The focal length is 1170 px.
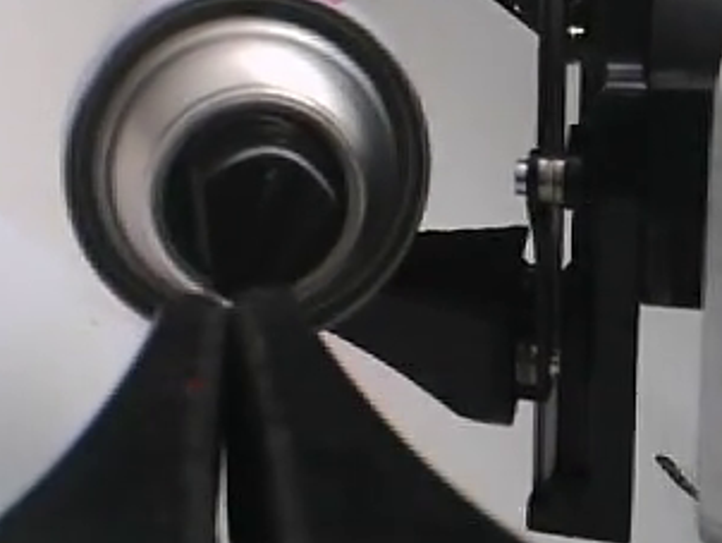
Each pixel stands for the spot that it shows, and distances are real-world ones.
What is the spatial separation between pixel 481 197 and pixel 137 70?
0.433 meters

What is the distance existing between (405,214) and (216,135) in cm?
3.7

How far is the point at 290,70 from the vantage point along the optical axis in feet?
0.603

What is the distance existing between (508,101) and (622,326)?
489mm

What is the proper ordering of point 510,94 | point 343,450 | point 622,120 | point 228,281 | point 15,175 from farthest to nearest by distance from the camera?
point 510,94 → point 15,175 → point 622,120 → point 228,281 → point 343,450

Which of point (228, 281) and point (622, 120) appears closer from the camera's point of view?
point (228, 281)

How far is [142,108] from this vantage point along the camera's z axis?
0.608 feet

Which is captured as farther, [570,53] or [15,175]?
[15,175]

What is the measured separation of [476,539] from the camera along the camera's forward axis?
3.03 inches

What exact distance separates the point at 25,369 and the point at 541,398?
0.535ft

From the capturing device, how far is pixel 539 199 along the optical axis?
0.763 feet

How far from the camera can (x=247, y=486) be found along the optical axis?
0.097 m

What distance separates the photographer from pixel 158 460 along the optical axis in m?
0.085

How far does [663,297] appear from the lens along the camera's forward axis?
0.777ft

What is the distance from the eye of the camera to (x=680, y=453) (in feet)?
1.844

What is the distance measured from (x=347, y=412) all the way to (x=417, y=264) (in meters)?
0.167

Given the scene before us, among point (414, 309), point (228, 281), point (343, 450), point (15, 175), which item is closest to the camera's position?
point (343, 450)

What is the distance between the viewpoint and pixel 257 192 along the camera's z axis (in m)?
0.179

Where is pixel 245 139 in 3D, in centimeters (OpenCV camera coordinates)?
(-1.8, -2.0, 17.9)

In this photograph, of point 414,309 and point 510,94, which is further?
point 510,94

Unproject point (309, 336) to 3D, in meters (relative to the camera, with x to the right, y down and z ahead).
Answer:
(-0.005, 0.006, 0.107)

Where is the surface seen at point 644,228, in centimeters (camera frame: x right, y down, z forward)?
(5.2, -0.8, 22.6)

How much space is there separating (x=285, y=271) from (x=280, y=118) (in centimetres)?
2.4
